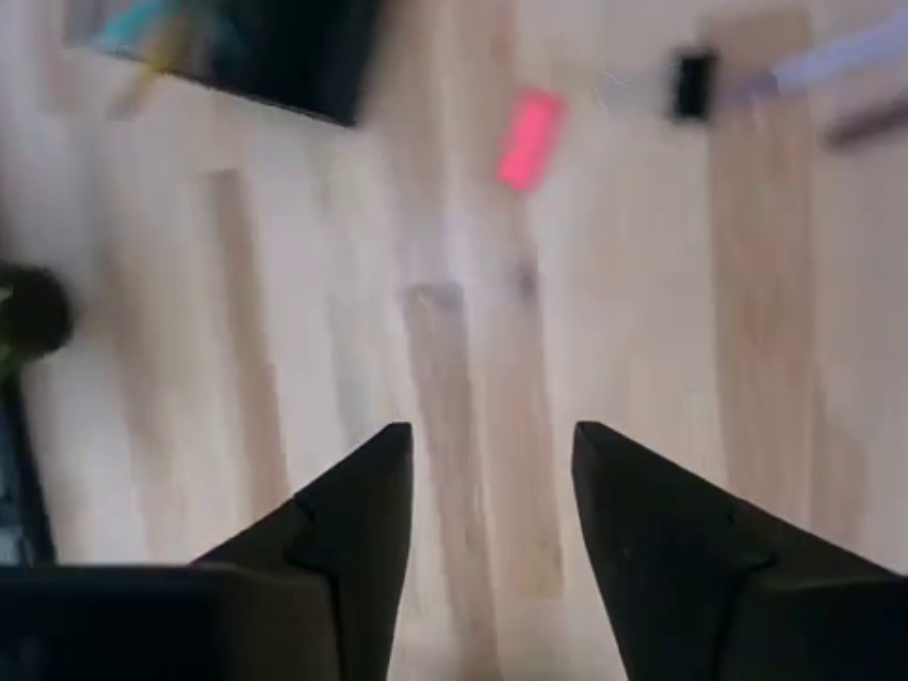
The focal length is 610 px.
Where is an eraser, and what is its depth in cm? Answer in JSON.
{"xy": [540, 106], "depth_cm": 32.0}
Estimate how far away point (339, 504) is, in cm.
7.3
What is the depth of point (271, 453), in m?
0.408
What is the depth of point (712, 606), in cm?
6.2
